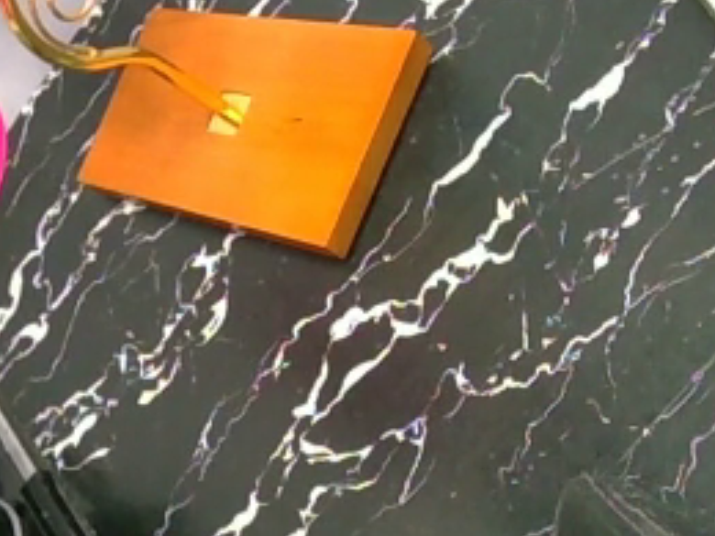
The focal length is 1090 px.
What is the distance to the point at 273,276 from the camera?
579 mm

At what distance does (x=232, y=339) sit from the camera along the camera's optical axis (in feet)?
1.899

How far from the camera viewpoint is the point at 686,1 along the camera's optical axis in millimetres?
501

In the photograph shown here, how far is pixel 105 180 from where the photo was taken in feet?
2.149

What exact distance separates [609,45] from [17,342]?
400 millimetres

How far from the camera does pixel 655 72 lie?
496 millimetres

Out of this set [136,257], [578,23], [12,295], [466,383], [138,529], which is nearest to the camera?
[466,383]

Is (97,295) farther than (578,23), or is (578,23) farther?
(97,295)

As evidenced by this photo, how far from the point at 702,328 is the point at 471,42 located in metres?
0.200

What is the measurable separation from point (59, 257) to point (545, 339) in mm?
347

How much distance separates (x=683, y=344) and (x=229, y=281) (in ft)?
0.831

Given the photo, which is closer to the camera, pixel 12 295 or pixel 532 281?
pixel 532 281

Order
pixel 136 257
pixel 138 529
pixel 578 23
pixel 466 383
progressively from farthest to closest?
pixel 136 257, pixel 138 529, pixel 578 23, pixel 466 383

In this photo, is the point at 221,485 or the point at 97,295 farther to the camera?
the point at 97,295

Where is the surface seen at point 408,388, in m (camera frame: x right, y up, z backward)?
(0.023, -0.057, -0.505)

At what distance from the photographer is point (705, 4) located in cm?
47.7

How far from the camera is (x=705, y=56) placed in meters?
0.486

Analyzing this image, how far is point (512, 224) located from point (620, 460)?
0.410 feet

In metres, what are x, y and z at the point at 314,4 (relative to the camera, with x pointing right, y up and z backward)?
(-0.025, 0.150, -0.638)

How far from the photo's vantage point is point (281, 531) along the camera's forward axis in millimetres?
515

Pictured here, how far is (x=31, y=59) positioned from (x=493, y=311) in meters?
0.439

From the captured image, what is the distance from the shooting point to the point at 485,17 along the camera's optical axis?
562 millimetres

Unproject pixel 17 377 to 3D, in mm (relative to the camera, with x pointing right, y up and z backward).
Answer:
(-214, -69, -668)
